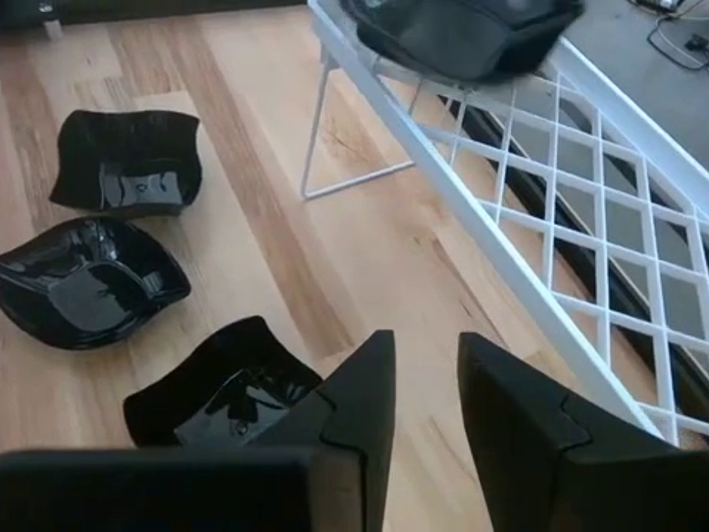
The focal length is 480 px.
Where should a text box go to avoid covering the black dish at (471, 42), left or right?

left

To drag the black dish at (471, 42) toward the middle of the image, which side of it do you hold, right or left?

left

